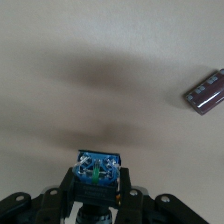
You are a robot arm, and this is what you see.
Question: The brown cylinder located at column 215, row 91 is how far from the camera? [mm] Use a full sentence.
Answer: The brown cylinder located at column 215, row 91 has a depth from the camera of 198mm.

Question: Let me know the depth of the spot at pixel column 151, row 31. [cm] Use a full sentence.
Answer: The spot at pixel column 151, row 31 lies at roughly 20.3cm from the camera.

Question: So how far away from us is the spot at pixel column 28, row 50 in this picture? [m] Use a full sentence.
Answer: The spot at pixel column 28, row 50 has a depth from the camera of 0.212m.

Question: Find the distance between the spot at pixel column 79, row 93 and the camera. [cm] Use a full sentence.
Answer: Seen from the camera, the spot at pixel column 79, row 93 lies at a depth of 22.7cm.

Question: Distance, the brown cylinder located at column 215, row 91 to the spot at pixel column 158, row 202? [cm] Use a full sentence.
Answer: From the brown cylinder located at column 215, row 91 to the spot at pixel column 158, row 202 it is 14.7cm.

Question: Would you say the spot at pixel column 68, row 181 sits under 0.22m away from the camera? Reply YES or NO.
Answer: YES

